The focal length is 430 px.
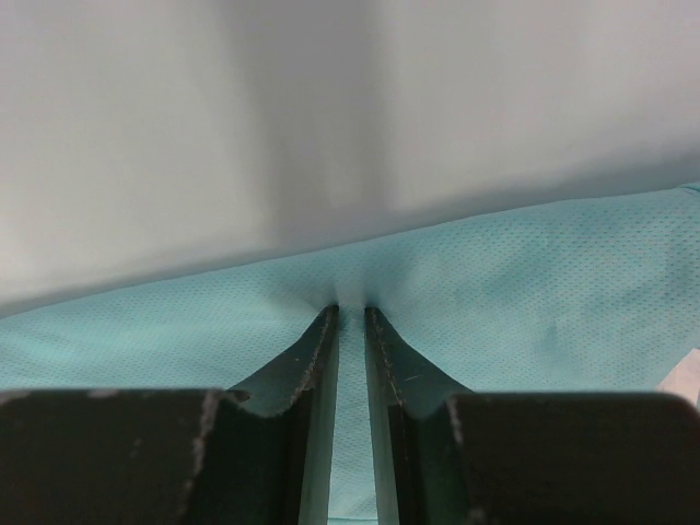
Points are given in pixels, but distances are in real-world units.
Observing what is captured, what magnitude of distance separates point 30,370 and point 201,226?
100 mm

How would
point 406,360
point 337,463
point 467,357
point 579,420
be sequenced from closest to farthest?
point 579,420
point 406,360
point 467,357
point 337,463

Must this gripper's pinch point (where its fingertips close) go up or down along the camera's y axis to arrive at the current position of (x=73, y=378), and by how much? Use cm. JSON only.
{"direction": "down", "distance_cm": 2.9}

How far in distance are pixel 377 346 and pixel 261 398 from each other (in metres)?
0.04

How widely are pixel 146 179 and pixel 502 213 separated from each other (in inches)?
4.27

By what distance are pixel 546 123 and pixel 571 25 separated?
23 millimetres

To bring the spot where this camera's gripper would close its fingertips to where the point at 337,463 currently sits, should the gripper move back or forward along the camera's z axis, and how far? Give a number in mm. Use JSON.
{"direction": "forward", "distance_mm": 39}

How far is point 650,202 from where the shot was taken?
0.12 metres

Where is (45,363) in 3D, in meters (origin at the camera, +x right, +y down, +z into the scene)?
(-0.121, 0.038, 0.165)

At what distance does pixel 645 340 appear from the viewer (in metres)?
0.14

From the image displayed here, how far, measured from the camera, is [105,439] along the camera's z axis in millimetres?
32

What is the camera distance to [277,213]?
13.3 cm

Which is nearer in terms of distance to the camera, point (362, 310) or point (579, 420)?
point (579, 420)

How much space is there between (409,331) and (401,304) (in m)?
0.01

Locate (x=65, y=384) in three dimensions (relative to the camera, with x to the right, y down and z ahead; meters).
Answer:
(-0.118, 0.048, 0.172)

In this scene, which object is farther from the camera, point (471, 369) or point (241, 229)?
point (471, 369)

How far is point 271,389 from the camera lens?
0.249 feet

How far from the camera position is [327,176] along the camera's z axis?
12.6 cm

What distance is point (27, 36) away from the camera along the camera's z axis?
11.2cm

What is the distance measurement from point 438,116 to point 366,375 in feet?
0.29

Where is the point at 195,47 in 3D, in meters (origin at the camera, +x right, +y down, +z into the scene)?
(-0.041, -0.057, 0.110)

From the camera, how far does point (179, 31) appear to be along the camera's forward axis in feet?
0.35

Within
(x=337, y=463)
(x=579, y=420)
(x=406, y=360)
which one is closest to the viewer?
(x=579, y=420)

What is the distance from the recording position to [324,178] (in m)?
0.13

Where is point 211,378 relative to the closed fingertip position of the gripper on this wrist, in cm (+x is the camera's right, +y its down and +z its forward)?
(-5.5, 2.8, 1.7)

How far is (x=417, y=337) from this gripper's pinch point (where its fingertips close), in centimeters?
2.6

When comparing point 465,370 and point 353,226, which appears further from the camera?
point 465,370
